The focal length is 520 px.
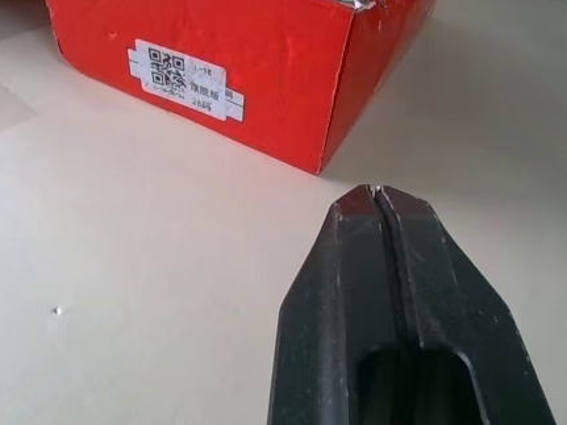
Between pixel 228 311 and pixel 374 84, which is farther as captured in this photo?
pixel 374 84

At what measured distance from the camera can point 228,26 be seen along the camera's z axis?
0.209 metres

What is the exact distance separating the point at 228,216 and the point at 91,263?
5.5 centimetres

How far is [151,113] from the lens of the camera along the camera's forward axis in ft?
0.846

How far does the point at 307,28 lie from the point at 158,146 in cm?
9.1

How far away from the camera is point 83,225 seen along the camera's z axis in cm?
21.1

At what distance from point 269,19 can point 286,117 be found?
4.5cm

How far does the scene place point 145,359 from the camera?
176mm

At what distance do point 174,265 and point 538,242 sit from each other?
6.29 inches

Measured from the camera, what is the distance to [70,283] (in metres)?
0.194

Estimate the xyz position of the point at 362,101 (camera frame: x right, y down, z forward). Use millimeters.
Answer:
(40, -56, 258)

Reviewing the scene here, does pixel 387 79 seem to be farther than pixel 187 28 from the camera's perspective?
Yes

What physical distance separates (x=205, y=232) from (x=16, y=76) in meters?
0.137

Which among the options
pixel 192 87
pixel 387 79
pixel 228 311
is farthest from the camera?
pixel 387 79

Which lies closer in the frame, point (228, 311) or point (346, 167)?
point (228, 311)

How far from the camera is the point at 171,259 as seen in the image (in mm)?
205

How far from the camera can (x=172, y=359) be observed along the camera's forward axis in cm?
17.7

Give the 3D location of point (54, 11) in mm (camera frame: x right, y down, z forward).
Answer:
(-106, -94, 245)

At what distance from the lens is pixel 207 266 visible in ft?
0.669

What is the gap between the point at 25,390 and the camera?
0.167 metres

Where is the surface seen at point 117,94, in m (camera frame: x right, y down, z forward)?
(-0.083, -0.060, 0.265)

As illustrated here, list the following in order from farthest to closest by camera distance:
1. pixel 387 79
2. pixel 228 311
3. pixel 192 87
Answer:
1. pixel 387 79
2. pixel 192 87
3. pixel 228 311
